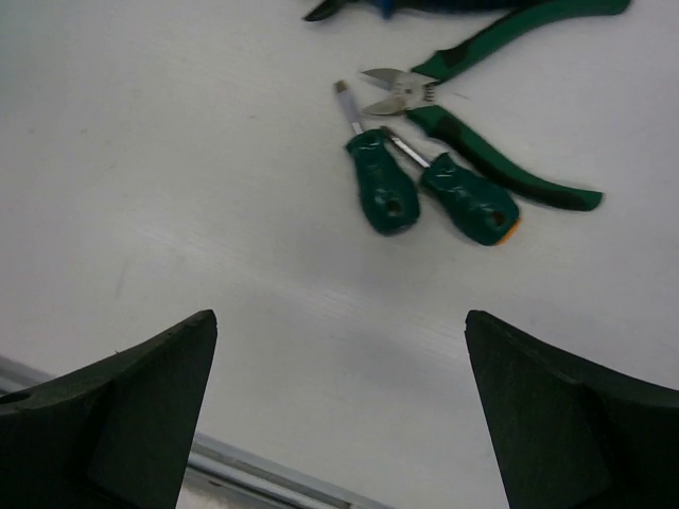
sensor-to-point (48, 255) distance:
28.4 centimeters
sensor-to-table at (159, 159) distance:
26.8 centimeters
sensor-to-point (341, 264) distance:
26.6 centimeters
